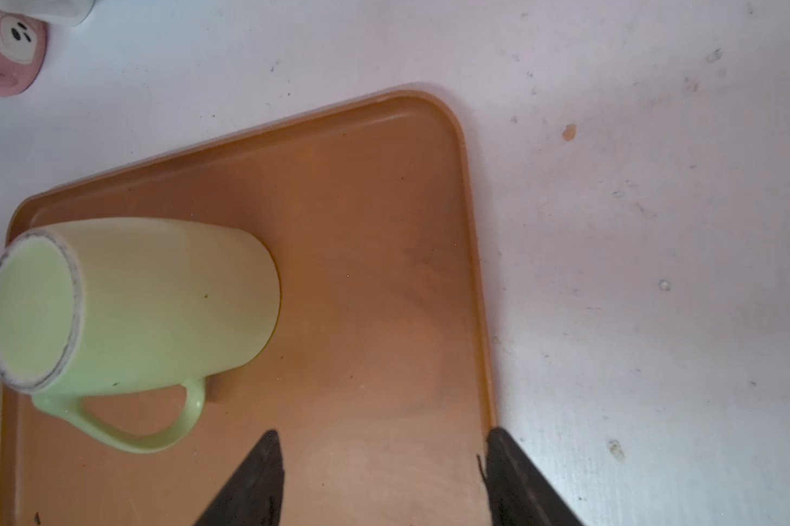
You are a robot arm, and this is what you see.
The tray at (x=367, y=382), the pink mug: which is nearer to the fingertips? Tell me briefly.

The tray.

